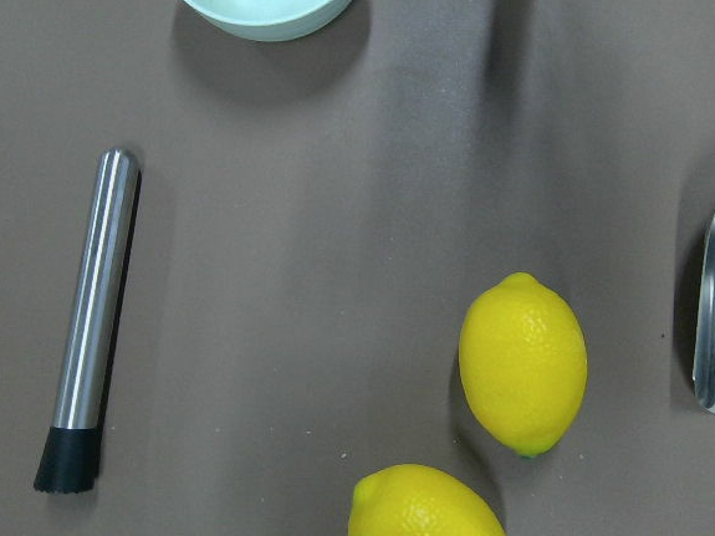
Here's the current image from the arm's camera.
The point at (x=399, y=478) or the point at (x=142, y=76), farther from camera? Answer in a sentence.
Answer: Depth comparison of the point at (x=399, y=478) and the point at (x=142, y=76): the farther is the point at (x=142, y=76).
The point at (x=21, y=147) from the point at (x=532, y=175), distance? Give it in mm. Answer in a sentence.
Answer: The segment joining the point at (x=21, y=147) and the point at (x=532, y=175) has a length of 339 mm.
What depth would a depth sensor at the camera report for the point at (x=532, y=175)? Give it in mm. Answer in a sentence.
Answer: The picture puts the point at (x=532, y=175) at a depth of 354 mm.
I want to know how far the point at (x=500, y=5) is from the camera. Give it in mm. Answer in a sentence.
Answer: Seen from the camera, the point at (x=500, y=5) lies at a depth of 373 mm.
In this picture, how far from the camera is the point at (x=570, y=488)? Give it in mm. Answer in a sentence.
Answer: The point at (x=570, y=488) appears at a camera distance of 326 mm.
Camera-to-point at (x=356, y=404) range? Give it in mm. Answer in a sentence.
Answer: The estimated depth of the point at (x=356, y=404) from the camera is 343 mm.
Depth reading at the point at (x=21, y=147)? Give it in mm. Answer in a sentence.
Answer: Seen from the camera, the point at (x=21, y=147) lies at a depth of 388 mm.
